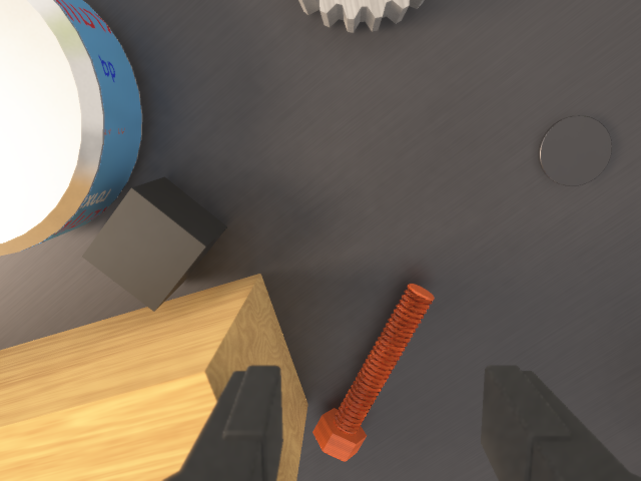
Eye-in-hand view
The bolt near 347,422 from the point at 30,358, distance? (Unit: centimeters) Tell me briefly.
Best guess: 10.8 cm.
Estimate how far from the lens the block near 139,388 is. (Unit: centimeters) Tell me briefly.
About 11.3 cm from the camera.
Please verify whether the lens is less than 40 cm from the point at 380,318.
Yes
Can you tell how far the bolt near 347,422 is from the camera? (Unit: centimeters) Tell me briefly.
Roughly 17.8 cm from the viewpoint.
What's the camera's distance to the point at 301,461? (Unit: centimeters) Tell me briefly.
Roughly 19.6 cm.
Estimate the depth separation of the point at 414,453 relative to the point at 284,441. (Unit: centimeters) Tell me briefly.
My estimate is 4.2 cm.
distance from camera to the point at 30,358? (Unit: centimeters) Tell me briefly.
Estimated at 16.7 cm.
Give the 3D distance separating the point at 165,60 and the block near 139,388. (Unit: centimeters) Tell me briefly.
Around 10.5 cm, point to point.
